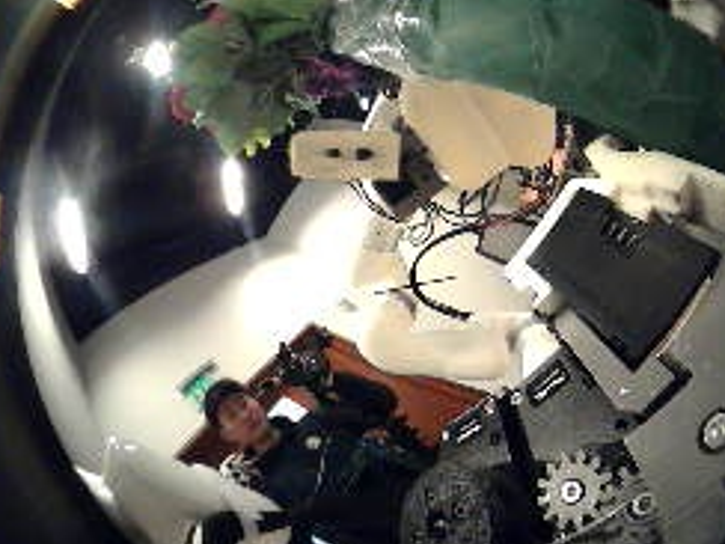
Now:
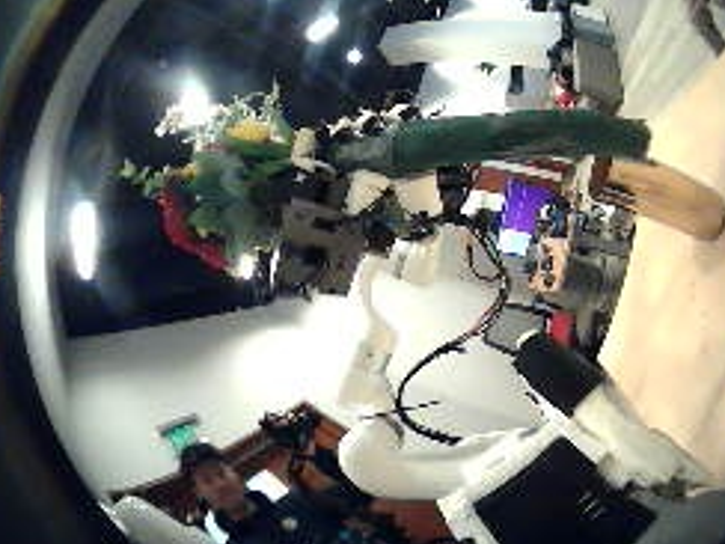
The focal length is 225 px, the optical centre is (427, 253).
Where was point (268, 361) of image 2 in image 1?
[273, 291]
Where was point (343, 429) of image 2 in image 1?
[352, 345]
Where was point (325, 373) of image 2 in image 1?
[328, 291]
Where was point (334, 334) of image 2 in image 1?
[332, 255]
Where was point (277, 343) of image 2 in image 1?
[279, 272]
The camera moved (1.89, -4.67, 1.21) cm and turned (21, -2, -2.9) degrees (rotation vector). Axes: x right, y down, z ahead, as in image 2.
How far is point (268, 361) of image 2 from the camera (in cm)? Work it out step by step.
Same point in image 1: (273, 291)
Lens distortion: too large to triangulate
Estimated depth ≈ 176.7 cm
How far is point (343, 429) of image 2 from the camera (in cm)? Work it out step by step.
Same point in image 1: (352, 345)
Lens distortion: too large to triangulate
Estimated depth ≈ 142.3 cm
